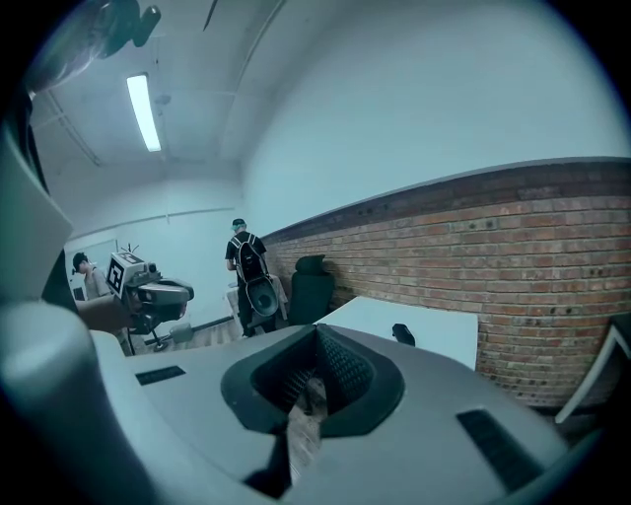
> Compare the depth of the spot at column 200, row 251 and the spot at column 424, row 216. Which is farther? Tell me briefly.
That's the spot at column 200, row 251.
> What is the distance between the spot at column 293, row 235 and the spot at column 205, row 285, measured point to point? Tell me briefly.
Best guess: 195.8 cm.
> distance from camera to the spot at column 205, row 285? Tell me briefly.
228.4 cm.
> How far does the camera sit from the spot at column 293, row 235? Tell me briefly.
About 176.8 cm.
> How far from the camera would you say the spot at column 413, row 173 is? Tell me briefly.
57.0 cm or so.
